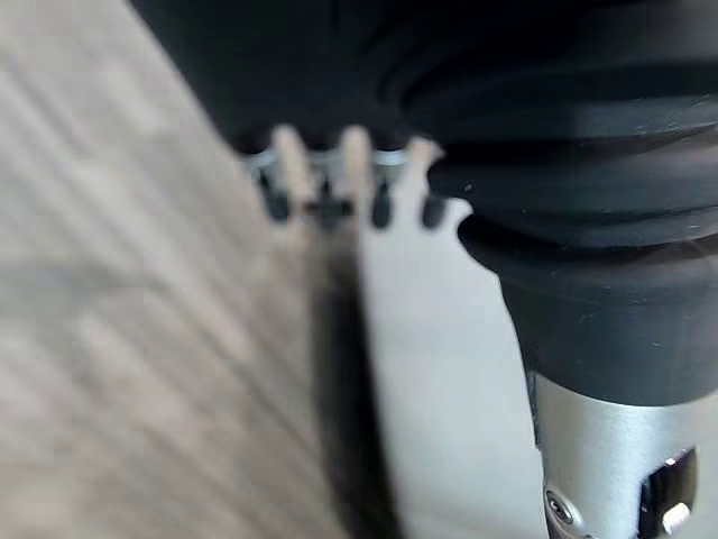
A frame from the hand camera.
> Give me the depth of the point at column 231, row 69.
78 millimeters
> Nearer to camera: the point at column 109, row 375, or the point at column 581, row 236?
The point at column 581, row 236
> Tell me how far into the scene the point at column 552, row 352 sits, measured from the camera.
86 millimeters
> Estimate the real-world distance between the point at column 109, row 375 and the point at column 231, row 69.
332 millimeters
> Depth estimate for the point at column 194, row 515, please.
362 millimeters
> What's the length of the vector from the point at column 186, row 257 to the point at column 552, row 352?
380 millimeters
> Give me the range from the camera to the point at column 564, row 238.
65 millimeters
